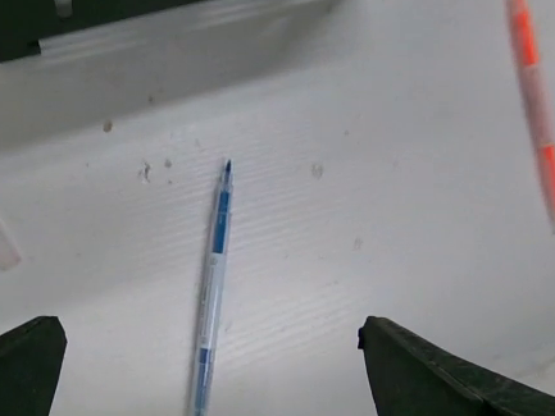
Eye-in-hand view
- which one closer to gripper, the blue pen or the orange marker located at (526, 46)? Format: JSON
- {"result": "blue pen"}
